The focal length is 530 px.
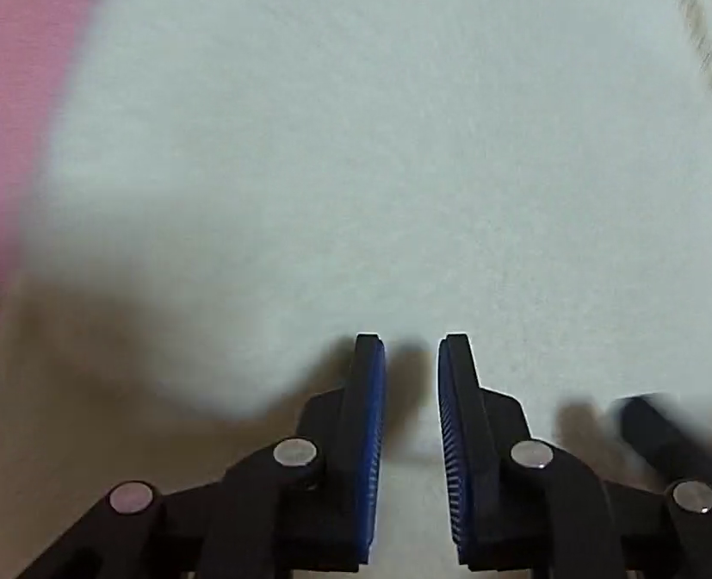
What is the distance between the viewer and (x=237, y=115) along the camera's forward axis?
148 mm

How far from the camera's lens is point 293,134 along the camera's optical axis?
0.152m

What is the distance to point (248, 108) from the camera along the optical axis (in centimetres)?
14.9

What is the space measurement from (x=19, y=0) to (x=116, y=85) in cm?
5.6

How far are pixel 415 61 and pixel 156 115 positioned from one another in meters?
0.084

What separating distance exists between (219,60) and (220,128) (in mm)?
22

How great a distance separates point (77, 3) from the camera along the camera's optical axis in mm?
138

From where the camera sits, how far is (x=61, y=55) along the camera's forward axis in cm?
13.7

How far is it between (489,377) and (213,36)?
137mm

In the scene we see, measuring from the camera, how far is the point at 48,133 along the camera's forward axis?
0.440 feet

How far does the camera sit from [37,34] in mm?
137

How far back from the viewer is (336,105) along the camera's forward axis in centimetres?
15.5

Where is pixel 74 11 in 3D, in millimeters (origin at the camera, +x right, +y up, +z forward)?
(-94, 85, 138)

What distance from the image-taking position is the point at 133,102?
0.142m

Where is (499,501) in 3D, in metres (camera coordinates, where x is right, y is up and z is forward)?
(0.022, -0.034, 0.077)

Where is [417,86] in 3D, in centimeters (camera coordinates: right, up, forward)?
(1.9, 6.5, 16.1)

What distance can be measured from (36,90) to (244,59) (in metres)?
0.068
